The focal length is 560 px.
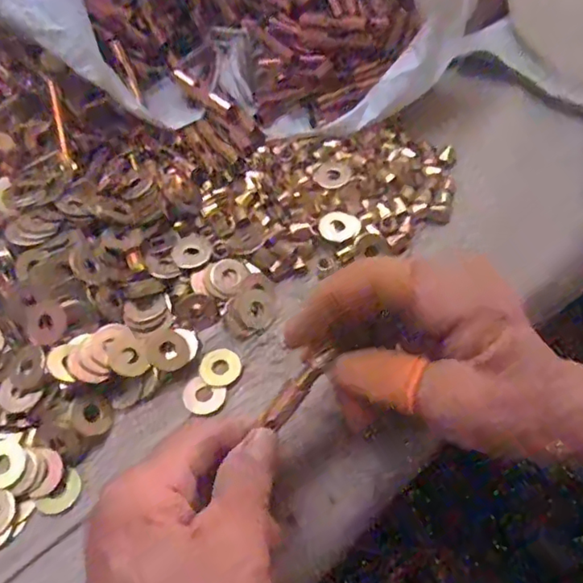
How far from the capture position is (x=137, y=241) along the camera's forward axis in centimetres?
29.7

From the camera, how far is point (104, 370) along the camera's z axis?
25.8 centimetres

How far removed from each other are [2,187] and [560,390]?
0.987ft

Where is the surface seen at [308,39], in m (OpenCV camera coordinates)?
(0.011, -0.162, 0.357)

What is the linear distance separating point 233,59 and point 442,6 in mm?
135

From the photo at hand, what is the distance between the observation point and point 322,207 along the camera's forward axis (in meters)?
0.320

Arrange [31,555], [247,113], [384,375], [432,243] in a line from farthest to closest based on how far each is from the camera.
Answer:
[247,113]
[432,243]
[31,555]
[384,375]

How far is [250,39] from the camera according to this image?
370mm

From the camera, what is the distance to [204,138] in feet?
1.139

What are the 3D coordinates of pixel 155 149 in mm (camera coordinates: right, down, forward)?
(-84, -87, 340)

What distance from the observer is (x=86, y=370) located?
0.839 ft

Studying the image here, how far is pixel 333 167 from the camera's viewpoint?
336 mm

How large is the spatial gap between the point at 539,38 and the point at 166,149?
0.243m

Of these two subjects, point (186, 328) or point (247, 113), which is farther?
point (247, 113)

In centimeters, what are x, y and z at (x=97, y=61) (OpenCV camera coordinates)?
(-10.5, -12.5, 30.1)

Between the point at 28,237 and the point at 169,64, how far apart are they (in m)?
0.158

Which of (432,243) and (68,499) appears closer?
(68,499)

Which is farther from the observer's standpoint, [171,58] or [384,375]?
[171,58]

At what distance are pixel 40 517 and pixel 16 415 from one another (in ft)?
0.160

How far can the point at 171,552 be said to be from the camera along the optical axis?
180 millimetres

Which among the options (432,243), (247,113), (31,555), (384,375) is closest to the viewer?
(384,375)

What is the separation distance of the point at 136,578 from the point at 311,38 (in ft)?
1.042

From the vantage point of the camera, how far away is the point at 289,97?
1.181 feet
